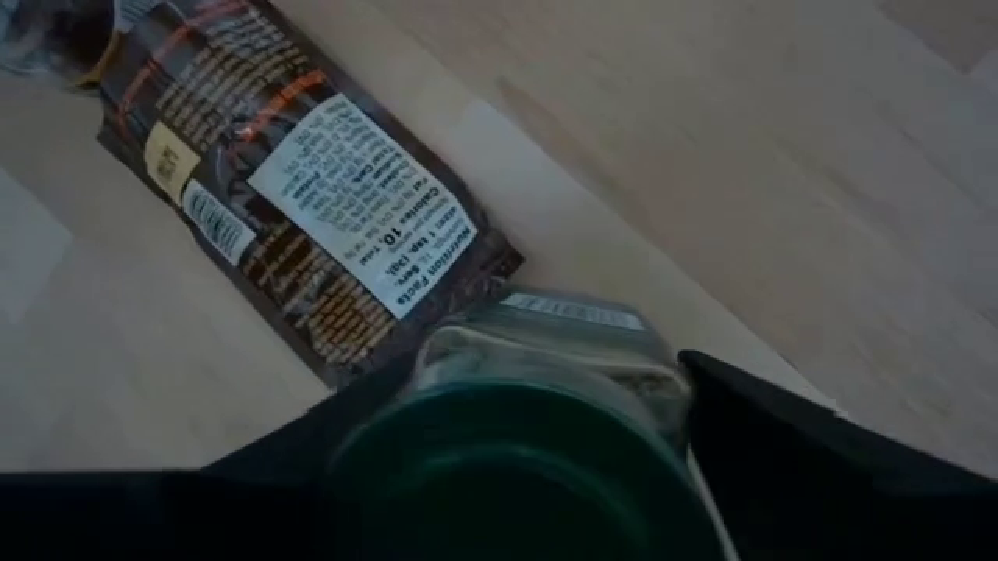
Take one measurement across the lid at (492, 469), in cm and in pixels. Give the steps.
True size ≈ 4.2 cm
Edges: (329, 469), (685, 469)
Size in pixels = 685 - 329 = 356 px
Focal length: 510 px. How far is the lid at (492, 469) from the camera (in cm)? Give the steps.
Distance from the camera = focal length * true size / size in pixels = 510 * 4.2 / 356 = 6.0 cm
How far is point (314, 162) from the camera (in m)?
0.15
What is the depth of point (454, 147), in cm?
15.6
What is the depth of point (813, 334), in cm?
14.4
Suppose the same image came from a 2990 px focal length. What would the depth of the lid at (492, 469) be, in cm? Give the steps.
Distance from the camera = focal length * true size / size in pixels = 2990 * 4.2 / 356 = 35.3 cm
